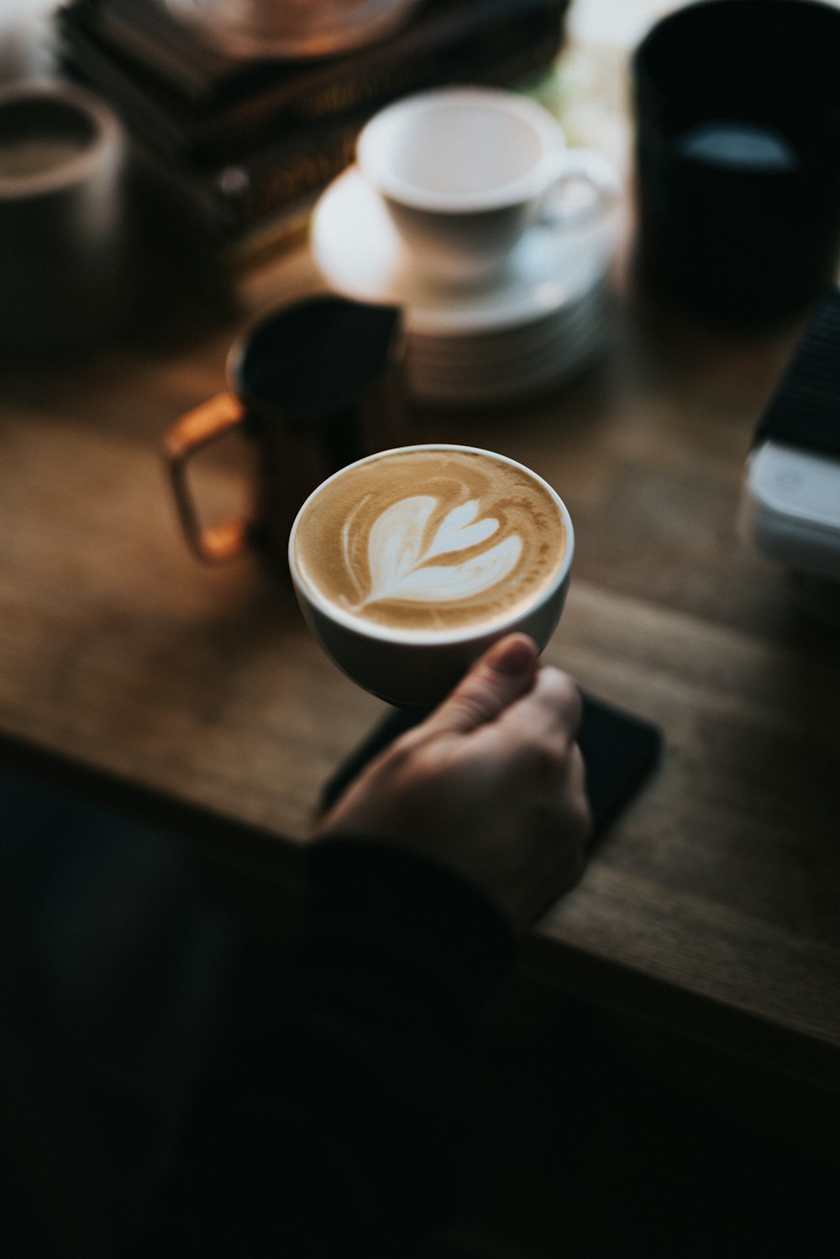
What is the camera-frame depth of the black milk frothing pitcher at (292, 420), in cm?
55.6
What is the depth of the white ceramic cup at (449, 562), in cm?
37.9
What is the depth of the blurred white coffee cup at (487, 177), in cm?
71.0
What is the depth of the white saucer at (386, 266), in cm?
70.4
